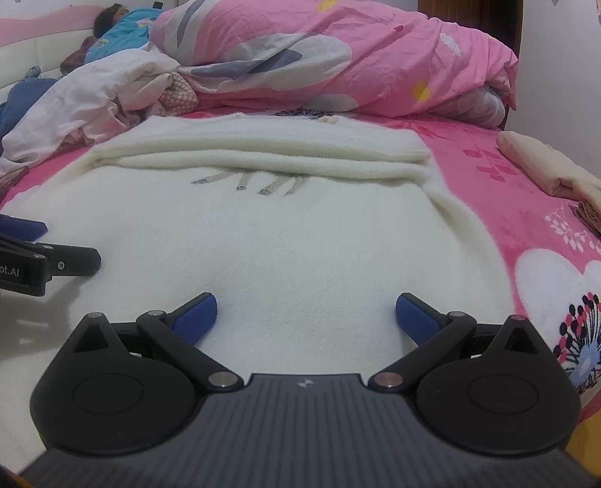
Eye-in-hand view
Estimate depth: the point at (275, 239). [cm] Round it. approx. 18 centimetres
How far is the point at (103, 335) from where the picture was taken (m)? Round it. approx. 0.07 metres
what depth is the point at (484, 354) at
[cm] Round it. approx. 6 centimetres
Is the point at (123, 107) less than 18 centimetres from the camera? nope
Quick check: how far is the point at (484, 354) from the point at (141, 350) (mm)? approx. 104 millimetres
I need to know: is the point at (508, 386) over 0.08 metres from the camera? nope
